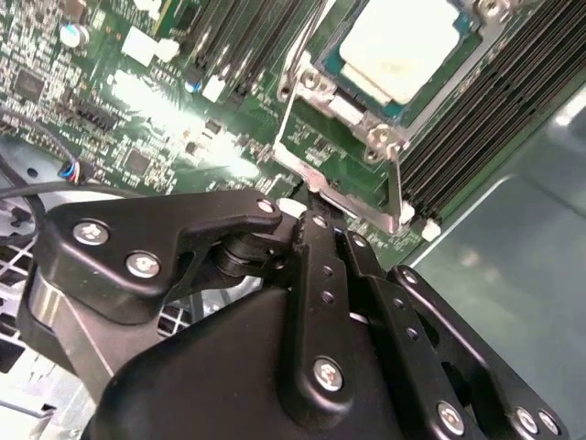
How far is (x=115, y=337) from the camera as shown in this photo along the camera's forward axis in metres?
0.064

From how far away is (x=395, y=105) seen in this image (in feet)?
0.575

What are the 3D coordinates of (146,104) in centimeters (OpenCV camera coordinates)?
(-7.1, -5.5, 17.7)

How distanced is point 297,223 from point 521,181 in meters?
0.132

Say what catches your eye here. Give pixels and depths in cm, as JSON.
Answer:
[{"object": "cpu cover", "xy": [396, 183], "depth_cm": 19.1}]

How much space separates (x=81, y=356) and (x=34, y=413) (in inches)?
5.66

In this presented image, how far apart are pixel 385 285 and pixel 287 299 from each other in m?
0.030

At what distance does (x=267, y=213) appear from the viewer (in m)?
0.115

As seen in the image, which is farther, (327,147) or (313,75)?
(327,147)

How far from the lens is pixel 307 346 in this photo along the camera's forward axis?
0.065m

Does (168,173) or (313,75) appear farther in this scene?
(168,173)

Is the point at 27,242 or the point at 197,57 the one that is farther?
the point at 27,242

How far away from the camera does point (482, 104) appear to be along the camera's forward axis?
181 millimetres

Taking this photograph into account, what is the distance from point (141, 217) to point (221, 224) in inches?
0.86

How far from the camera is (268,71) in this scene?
171mm

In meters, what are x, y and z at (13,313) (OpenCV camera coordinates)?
(-0.139, 0.047, 0.180)

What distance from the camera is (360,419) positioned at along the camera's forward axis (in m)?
0.064

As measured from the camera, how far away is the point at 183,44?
157mm
